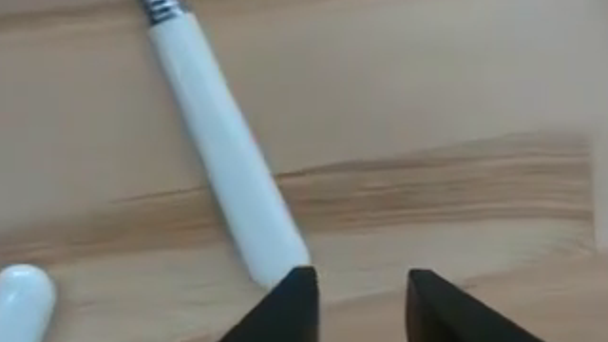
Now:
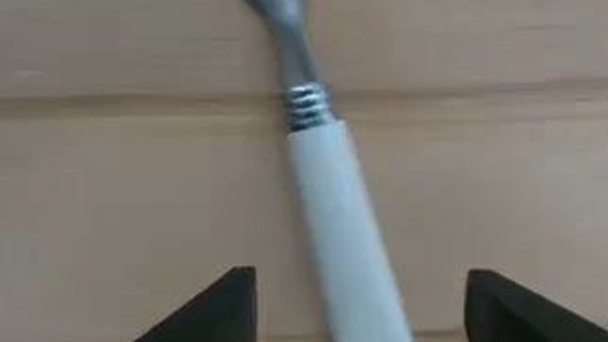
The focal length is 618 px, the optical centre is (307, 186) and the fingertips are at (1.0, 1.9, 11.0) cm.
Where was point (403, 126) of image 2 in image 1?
[238, 11]
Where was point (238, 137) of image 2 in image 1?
[112, 37]
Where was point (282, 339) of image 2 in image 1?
[174, 193]
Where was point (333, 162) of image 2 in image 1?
[188, 46]
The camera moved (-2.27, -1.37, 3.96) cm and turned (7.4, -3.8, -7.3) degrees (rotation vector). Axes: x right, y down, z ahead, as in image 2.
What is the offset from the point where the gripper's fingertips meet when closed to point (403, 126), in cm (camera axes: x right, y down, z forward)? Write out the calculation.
Same point in image 1: (238, 11)
Lens distortion: small
Without the rotation = (238, 11) rotated by (-7.4, 3.8, 7.3) degrees = (298, 90)
Parallax in x = 298 - 403 = -105 px
Pixels from centre = 298 - 307 = -9 px
Depth = (focal length · move right - pixels from centre · move ahead) / parallax = (618 · (-2.27) - (-9) · 3.96) / (-105) = (-1402.86 - (-35.64)) / (-105) = -1367.22 / (-105) = 13.0 cm
Right of the camera = (x - centre x) · depth / focal length = (403 - 307) · 13.0 / 618 = 2.0 cm
Down from the camera = (y - centre y) · depth / focal length = (126 - 186) · 13.0 / 618 = -1.3 cm
Offset = (right, down, depth) - fingertips = (2.0, -1.3, 13.0) - (1.0, 1.9, 11.0) = (1.0, -3.2, 2.0) cm
Between the fingers? no
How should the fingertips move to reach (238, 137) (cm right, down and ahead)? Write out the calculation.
Same point in image 1: (112, 37)
Lens distortion: small
Without the rotation = (112, 37) rotated by (-7.4, 3.8, 7.3) degrees = (175, 101)
Parallax in x = 175 - 238 = -63 px
Pixels from centre = 175 - 307 = -132 px
Depth = (focal length · move right - pixels from centre · move ahead) / parallax = (618 · (-2.27) - (-132) · 3.96) / (-63) = (-1402.86 - (-522.72)) / (-63) = -880.14 / (-63) = 14.0 cm
Right of the camera = (x - centre x) · depth / focal length = (238 - 307) · 14.0 / 618 = -1.6 cm
Down from the camera = (y - centre y) · depth / focal length = (137 - 186) · 14.0 / 618 = -1.1 cm
Offset = (right, down, depth) - fingertips = (-1.6, -1.1, 14.0) - (1.0, 1.9, 11.0) = (-2.6, -3.0, 3.0) cm
Between the fingers? no
